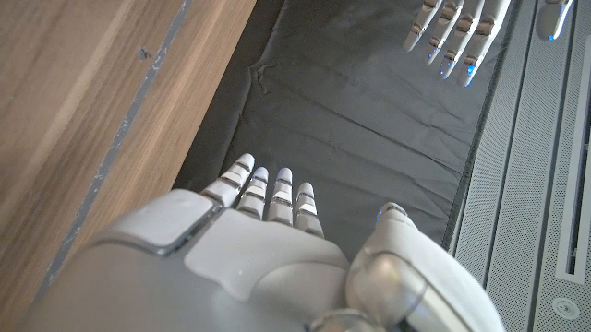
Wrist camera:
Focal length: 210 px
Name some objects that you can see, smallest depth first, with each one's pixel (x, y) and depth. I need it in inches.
black fabric sheet: [327, 91], 23.7 in
gray perforated metal panel: [514, 257], 43.2 in
gray perforated metal panel: [476, 229], 44.5 in

